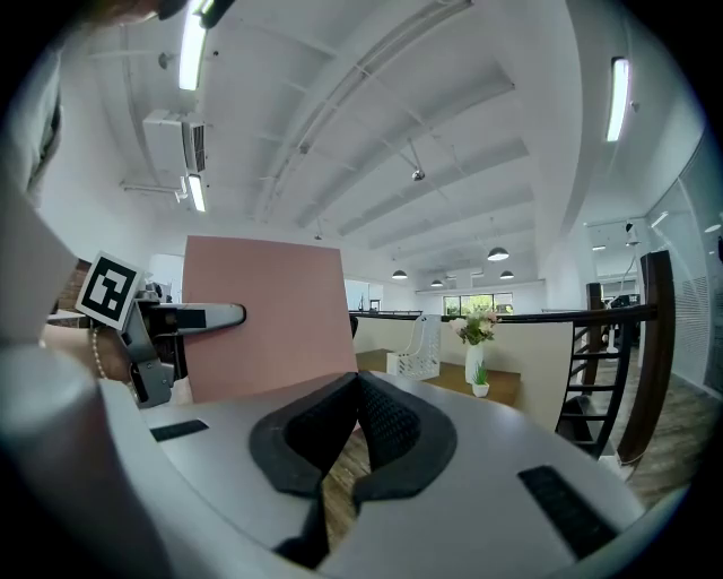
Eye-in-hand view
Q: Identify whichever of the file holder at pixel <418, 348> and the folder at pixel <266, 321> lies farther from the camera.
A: The file holder
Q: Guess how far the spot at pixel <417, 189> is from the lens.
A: 3.26 m
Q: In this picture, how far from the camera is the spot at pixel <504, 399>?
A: 0.43 m
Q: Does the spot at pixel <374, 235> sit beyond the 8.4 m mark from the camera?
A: No
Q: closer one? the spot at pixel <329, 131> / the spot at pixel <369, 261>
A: The spot at pixel <329, 131>
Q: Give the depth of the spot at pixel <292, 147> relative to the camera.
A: 2.05 m
